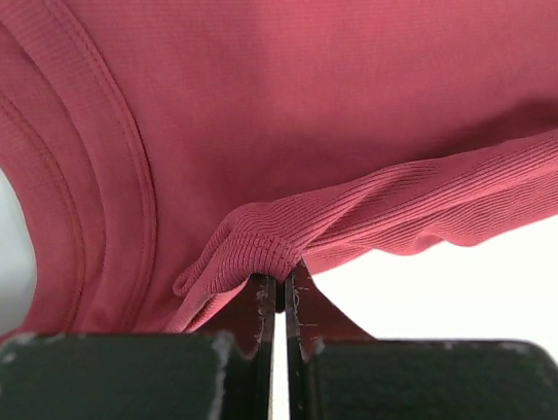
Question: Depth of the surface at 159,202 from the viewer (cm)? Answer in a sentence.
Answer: The estimated depth of the surface at 159,202 from the camera is 16.2 centimetres.

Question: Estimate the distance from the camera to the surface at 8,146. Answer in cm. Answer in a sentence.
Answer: Seen from the camera, the surface at 8,146 lies at a depth of 13.7 centimetres.

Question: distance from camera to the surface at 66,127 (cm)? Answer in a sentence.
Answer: The surface at 66,127 appears at a camera distance of 13.9 centimetres.

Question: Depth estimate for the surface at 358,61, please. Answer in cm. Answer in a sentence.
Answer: From the lens, the surface at 358,61 is about 15.8 centimetres away.

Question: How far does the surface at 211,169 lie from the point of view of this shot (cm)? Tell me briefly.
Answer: The scene depth at the surface at 211,169 is 16.0 centimetres.

